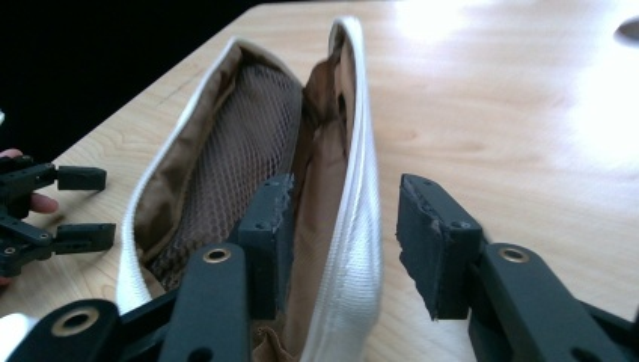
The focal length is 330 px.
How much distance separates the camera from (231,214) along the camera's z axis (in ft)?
0.492

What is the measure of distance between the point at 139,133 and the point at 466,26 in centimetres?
39.8

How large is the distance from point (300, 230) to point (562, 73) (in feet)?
0.798

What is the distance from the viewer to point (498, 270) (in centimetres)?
6.4

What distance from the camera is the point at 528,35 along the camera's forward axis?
0.306 meters

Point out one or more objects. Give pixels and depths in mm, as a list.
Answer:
- open pouch (228, 172): 166 mm

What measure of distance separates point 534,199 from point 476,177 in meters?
0.036

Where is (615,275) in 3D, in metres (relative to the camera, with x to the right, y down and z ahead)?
(0.145, 0.046, 0.159)

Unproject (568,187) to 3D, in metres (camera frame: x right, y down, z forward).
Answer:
(0.151, 0.004, 0.196)

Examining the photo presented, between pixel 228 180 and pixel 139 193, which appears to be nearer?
pixel 139 193

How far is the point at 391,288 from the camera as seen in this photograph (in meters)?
0.187

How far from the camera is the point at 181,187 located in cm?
14.7

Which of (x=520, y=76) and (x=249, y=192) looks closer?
(x=249, y=192)

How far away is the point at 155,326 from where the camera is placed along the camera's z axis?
62 millimetres

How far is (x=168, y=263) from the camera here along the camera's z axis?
11.8 cm

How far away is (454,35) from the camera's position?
343 millimetres

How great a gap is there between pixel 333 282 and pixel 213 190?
0.087 meters

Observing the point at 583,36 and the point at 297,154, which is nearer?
the point at 297,154
